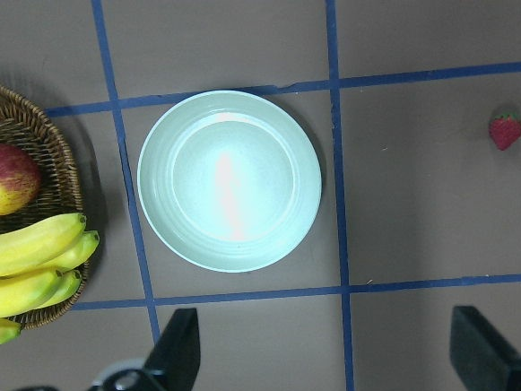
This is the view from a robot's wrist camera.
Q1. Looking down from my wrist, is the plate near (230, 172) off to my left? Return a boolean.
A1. true

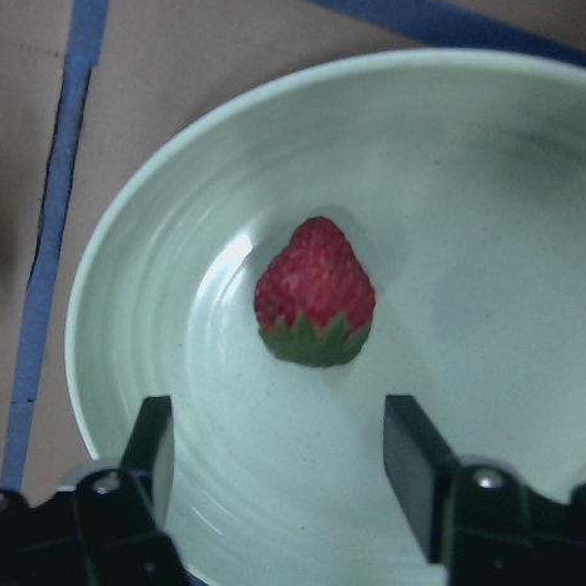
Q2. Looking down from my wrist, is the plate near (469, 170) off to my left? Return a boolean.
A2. false

